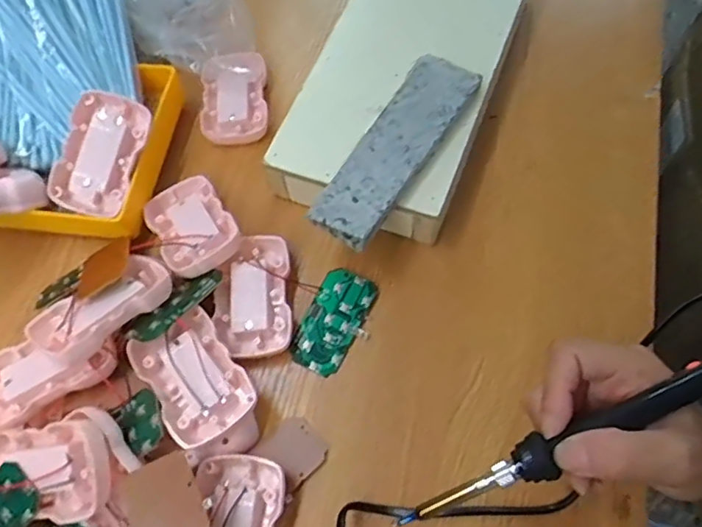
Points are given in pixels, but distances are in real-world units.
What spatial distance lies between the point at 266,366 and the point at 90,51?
28.3cm

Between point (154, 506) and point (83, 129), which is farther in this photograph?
point (83, 129)

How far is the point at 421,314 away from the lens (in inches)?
16.05

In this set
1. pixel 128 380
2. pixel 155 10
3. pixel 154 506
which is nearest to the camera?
pixel 154 506

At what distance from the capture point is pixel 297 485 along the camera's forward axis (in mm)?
362

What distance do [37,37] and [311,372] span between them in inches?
12.78

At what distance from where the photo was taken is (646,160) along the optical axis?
1.397 ft

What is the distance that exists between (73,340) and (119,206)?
0.379ft

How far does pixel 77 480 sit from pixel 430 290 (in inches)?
9.90

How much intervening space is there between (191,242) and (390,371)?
167 millimetres

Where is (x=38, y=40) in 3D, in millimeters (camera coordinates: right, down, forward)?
(-236, -168, 435)

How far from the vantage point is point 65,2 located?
0.448 meters

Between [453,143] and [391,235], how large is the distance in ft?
0.269

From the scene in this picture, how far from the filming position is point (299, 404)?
0.386 m

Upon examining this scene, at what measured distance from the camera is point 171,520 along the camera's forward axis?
1.037ft

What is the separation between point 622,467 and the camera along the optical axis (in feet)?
0.853

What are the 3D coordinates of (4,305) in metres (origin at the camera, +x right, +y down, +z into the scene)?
(-0.263, 0.032, 0.438)

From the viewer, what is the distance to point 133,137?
431 millimetres

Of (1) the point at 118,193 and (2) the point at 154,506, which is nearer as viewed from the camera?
(2) the point at 154,506

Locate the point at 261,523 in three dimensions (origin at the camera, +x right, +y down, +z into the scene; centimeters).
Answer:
(-5.3, 15.5, 34.3)

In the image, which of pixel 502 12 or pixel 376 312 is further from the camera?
pixel 502 12

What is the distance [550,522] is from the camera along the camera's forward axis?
1.114 feet

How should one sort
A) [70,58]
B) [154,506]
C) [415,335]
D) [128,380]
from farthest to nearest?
1. [70,58]
2. [415,335]
3. [128,380]
4. [154,506]
